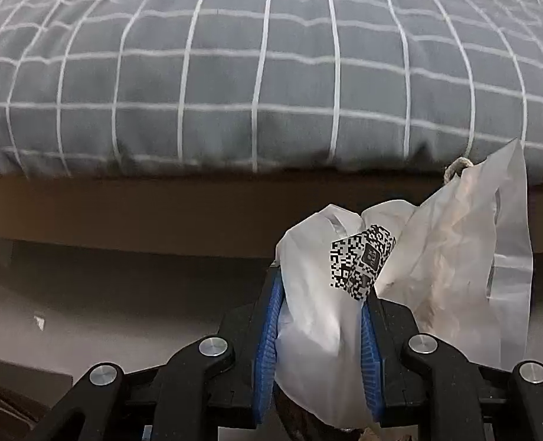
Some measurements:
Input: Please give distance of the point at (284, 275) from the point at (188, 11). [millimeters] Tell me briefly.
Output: Around 212 millimeters, point to point.
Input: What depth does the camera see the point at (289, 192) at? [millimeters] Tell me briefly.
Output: Roughly 303 millimeters from the viewpoint.
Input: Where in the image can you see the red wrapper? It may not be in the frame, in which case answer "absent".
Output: absent
